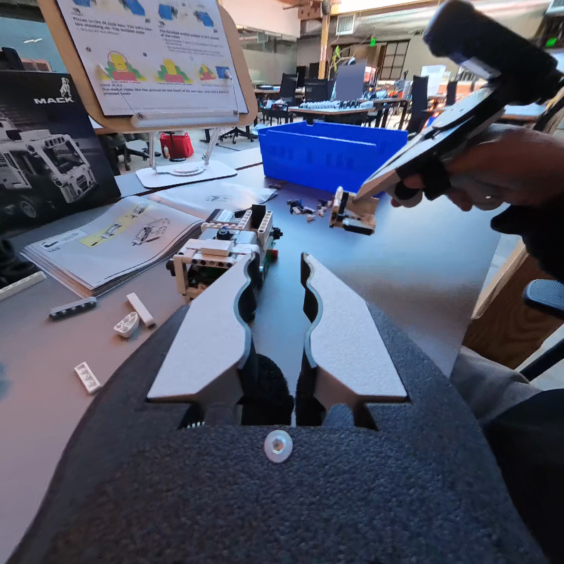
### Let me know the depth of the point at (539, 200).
about 9.4 inches

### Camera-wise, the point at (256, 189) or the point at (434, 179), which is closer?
the point at (434, 179)

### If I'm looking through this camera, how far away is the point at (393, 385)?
about 2.6 inches

